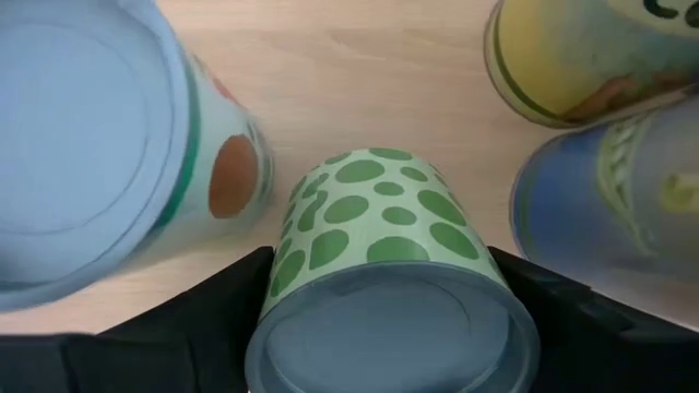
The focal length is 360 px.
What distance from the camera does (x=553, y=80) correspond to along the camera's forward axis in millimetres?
122

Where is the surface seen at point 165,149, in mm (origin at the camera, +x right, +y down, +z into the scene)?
(-32, -9, 62)

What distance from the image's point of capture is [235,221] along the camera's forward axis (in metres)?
0.108

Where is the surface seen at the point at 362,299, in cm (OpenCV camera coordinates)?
(0.3, 2.2, 7.7)

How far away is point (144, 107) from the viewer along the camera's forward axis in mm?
64

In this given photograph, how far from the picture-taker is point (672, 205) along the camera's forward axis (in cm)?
7.8

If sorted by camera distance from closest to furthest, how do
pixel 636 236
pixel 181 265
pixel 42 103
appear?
pixel 42 103 → pixel 636 236 → pixel 181 265

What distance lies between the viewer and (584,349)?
0.213 feet

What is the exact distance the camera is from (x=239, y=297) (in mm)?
77

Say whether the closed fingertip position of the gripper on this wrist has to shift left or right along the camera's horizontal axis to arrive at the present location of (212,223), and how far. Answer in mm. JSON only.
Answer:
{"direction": "left", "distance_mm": 44}

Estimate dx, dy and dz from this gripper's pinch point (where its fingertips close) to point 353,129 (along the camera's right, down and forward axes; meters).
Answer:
(-0.008, -0.047, 0.037)

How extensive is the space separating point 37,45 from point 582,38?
0.430 feet

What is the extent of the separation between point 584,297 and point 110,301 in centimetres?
15.9

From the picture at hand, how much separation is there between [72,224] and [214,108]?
0.033m

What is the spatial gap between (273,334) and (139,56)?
2.41 inches

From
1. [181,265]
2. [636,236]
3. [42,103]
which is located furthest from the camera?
[181,265]

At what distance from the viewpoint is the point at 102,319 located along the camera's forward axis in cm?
13.9

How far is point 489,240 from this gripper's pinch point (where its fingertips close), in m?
0.063

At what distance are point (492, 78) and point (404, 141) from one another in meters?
0.047

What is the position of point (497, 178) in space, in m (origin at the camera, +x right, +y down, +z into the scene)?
(0.064, -0.009, 0.149)

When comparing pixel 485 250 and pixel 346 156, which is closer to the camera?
pixel 485 250

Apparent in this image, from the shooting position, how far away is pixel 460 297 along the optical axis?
0.255ft

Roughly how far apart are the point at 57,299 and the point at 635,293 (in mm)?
135

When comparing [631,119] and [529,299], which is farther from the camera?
[631,119]

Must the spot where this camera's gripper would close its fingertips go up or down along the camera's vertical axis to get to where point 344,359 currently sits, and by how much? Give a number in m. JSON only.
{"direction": "down", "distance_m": 0.019}

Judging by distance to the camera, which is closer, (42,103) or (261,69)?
(42,103)

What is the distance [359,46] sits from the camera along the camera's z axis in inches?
5.80
